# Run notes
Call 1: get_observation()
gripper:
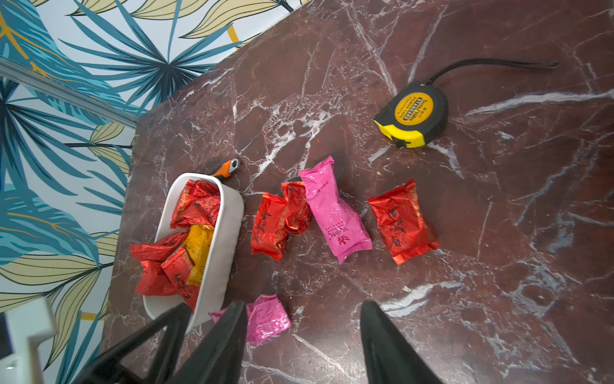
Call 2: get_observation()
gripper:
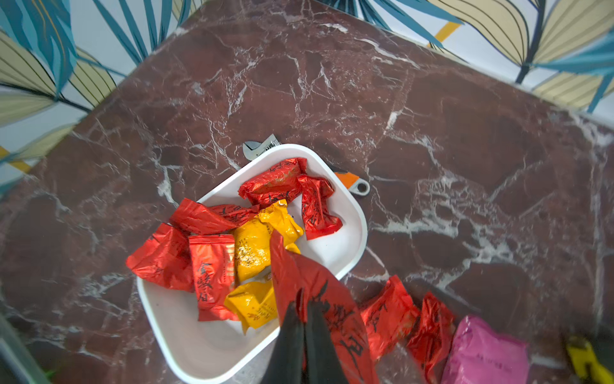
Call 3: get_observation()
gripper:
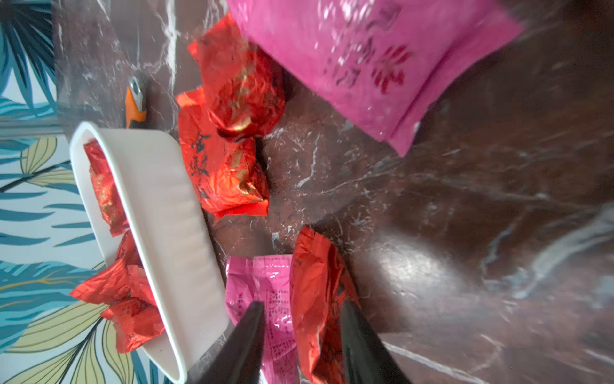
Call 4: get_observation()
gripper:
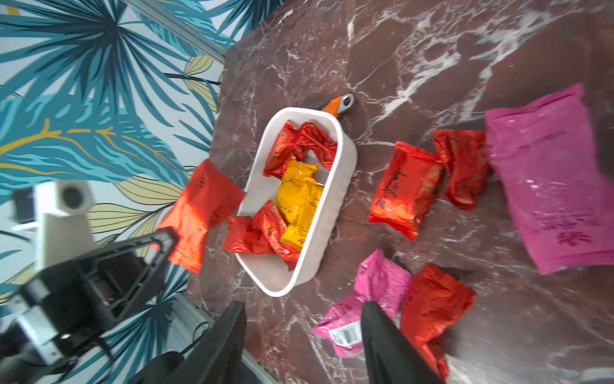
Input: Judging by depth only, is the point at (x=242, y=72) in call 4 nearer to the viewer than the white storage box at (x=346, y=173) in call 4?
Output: no
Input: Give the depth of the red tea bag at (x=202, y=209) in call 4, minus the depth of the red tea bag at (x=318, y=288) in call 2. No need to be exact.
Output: 102 millimetres
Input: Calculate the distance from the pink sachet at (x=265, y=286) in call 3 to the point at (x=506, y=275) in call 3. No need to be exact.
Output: 136 millimetres
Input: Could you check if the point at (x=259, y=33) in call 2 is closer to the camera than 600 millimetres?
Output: yes
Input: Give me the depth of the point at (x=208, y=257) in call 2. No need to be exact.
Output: 259 millimetres
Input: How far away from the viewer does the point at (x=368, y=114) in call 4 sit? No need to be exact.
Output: 312 millimetres
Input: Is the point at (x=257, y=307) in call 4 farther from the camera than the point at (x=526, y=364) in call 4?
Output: yes
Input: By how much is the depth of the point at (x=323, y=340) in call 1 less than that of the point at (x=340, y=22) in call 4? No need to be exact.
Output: 87 millimetres
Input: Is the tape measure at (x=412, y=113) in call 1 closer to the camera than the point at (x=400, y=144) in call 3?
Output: no
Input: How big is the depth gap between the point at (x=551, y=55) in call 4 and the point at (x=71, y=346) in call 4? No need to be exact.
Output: 30 millimetres
